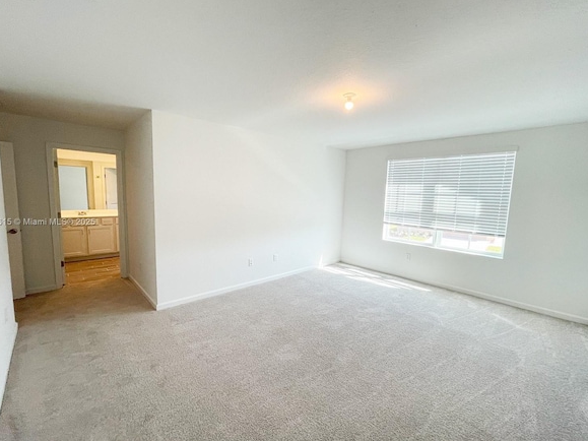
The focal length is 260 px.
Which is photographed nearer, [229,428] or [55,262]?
[229,428]

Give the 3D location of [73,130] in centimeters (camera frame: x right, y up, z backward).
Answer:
(-315, 128, -364)

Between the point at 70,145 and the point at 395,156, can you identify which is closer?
the point at 70,145

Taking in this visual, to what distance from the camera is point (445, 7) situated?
1285 millimetres

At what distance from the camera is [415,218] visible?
4.54 meters

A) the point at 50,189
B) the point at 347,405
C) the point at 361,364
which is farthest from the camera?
the point at 50,189

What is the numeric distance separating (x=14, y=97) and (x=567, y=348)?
20.1ft

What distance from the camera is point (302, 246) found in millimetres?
4874

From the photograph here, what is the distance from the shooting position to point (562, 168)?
319 centimetres

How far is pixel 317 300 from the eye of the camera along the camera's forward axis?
3599 mm

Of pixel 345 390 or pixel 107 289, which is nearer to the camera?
pixel 345 390

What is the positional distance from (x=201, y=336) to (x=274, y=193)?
2437 mm

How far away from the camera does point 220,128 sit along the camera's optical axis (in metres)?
3.52

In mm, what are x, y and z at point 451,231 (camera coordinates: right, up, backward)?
(2506, -173, -4134)

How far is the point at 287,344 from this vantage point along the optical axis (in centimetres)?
250

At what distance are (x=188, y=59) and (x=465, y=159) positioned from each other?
397 cm

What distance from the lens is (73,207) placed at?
5.71 m

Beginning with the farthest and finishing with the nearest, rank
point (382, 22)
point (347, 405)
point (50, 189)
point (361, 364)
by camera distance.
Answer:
point (50, 189) → point (361, 364) → point (347, 405) → point (382, 22)

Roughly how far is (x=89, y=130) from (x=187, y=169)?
1.85 meters

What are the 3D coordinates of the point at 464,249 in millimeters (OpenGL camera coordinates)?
(2665, -456, -4056)

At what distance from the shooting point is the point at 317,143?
4832 mm

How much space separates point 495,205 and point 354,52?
3299 millimetres

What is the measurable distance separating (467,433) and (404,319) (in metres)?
1.49
